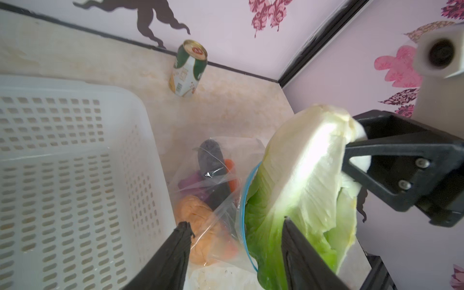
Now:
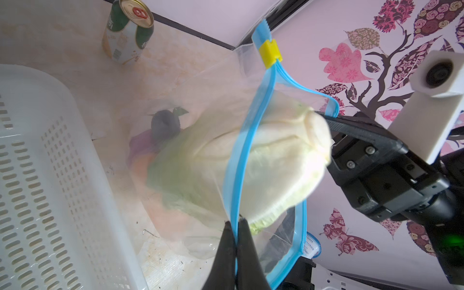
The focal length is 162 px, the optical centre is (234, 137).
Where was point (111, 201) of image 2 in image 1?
[166, 202]
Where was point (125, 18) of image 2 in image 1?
[186, 55]
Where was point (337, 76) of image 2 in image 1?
[407, 82]
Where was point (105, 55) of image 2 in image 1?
[170, 91]
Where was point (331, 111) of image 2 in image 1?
moved
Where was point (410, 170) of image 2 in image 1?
moved
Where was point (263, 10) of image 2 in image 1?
[301, 42]
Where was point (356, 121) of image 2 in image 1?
moved
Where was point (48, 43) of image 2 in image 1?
[134, 85]
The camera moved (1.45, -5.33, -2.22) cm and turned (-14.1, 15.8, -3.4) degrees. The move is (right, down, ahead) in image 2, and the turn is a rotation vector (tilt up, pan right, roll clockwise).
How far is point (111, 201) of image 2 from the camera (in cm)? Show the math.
In image 1: (166, 202)
Lens distortion: small
Corrected for the turn = (166, 202) rotated by (14.1, -15.8, 3.4) degrees = (109, 160)
Parallax in y = 160 - 201 = -41 px
Pixels from centre = 160 - 137 = 23 px
Depth = (focal length · move down - pixels from centre · move ahead) / parallax = (162 · (-5.33) - 23 · (-2.22)) / (-41) = (-863.46 - (-51.06)) / (-41) = -812.4 / (-41) = 19.8 cm
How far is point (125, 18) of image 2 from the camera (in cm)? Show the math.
In image 1: (186, 55)
Lens distortion: small, but non-square pixels can throw off triangulation
Estimated depth ≈ 26.5 cm
